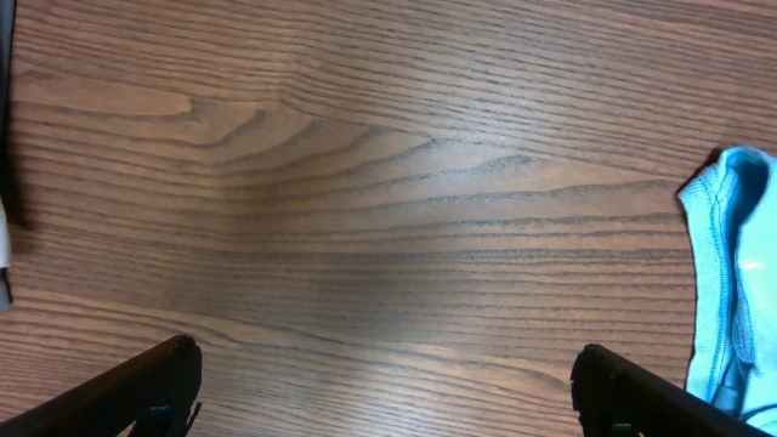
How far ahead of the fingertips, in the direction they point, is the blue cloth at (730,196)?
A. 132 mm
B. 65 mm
A
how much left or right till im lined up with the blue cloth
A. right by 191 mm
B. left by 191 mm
A
